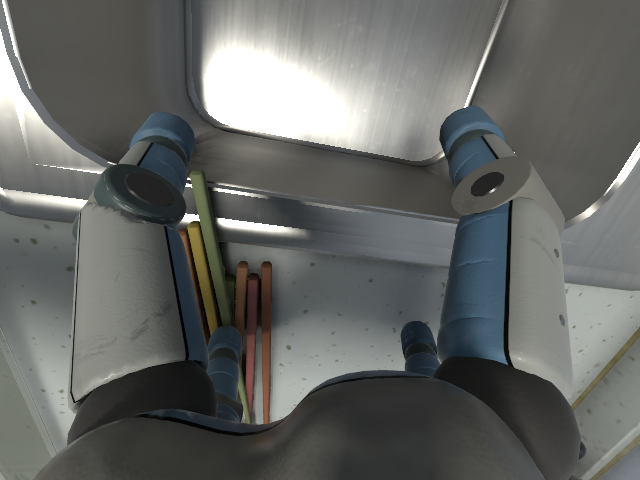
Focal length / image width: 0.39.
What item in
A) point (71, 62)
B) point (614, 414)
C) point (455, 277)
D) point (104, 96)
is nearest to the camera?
point (455, 277)

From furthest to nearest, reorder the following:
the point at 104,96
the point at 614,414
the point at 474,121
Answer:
the point at 614,414, the point at 104,96, the point at 474,121

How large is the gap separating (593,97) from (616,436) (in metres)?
0.320

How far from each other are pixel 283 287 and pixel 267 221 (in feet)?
0.179

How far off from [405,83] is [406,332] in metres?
0.288

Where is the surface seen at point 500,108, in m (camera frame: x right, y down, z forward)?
(0.195, -0.142, 0.288)

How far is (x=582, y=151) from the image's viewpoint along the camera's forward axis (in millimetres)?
208

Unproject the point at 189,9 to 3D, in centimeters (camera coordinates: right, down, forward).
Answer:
(-13.3, -23.5, 27.1)

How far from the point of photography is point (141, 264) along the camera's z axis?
0.057 meters

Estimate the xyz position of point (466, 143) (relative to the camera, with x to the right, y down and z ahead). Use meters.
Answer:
(0.052, -0.034, 0.095)

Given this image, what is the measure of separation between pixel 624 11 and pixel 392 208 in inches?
8.70

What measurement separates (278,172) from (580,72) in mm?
256

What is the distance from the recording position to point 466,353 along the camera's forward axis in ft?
0.164

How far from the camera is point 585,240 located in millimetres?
202

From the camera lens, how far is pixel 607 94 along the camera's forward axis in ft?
0.642

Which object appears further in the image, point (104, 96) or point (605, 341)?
point (605, 341)

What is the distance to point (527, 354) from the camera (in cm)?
4.4

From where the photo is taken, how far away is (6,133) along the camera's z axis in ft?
0.458

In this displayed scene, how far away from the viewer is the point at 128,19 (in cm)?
19.6

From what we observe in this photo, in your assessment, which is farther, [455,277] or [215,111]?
[215,111]

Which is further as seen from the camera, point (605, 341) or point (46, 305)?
point (605, 341)

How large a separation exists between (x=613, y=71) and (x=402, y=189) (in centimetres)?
16.6

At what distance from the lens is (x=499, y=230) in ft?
0.201
